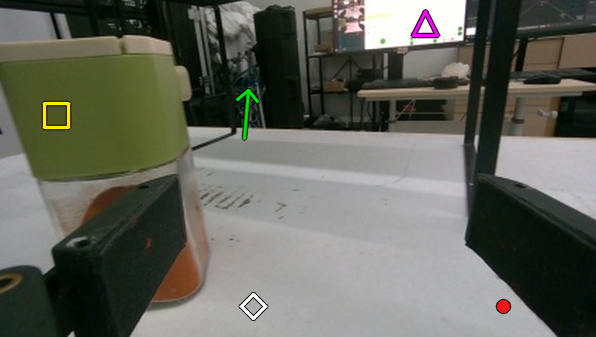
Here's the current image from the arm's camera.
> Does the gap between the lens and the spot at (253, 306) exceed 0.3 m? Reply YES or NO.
NO
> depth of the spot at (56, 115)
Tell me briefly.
That's 0.116 m.
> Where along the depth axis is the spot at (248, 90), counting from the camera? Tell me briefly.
Roughly 2.386 m from the viewpoint.
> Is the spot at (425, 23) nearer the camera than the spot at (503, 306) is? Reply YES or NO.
NO
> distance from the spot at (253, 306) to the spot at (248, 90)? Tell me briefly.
Best guess: 2.366 m.
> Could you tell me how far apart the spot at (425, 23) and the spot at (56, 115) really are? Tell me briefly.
Estimated: 1.576 m.
